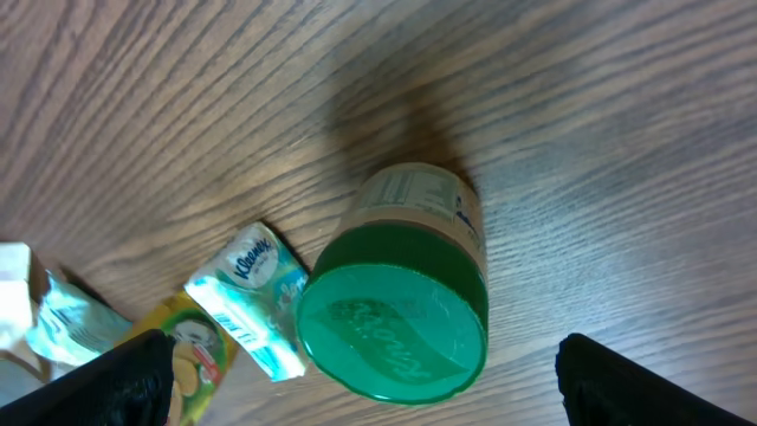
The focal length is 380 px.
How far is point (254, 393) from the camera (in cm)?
30.8
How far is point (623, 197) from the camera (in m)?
0.172
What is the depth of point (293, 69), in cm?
17.7
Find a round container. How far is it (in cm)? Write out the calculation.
Pixel: (393, 311)
Edges: (306, 284), (485, 284)
Size in the image = 485 - 306 = 179 px
Real size ~ 5.9 cm
Depth = focal length * real size / size in the image = 380 * 5.9 / 179 = 12.5 cm
